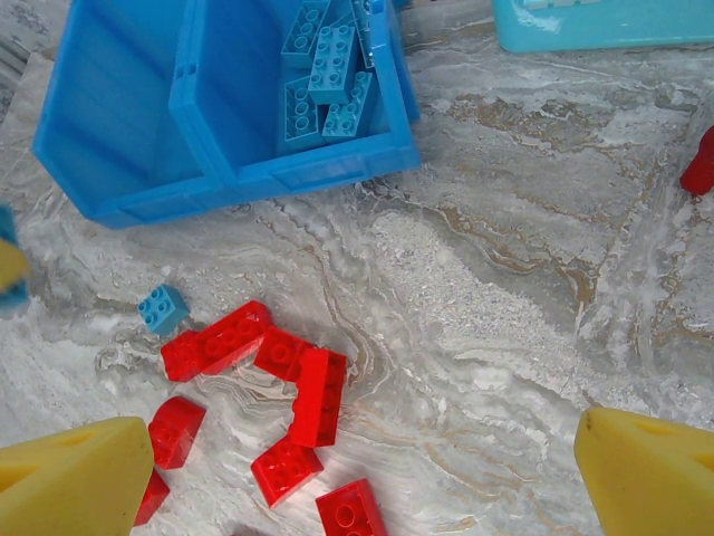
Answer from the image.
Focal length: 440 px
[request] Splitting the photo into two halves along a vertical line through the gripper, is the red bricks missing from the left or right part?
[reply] right
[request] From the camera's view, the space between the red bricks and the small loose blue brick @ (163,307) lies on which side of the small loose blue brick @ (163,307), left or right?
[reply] right
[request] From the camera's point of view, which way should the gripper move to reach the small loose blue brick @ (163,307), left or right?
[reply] left
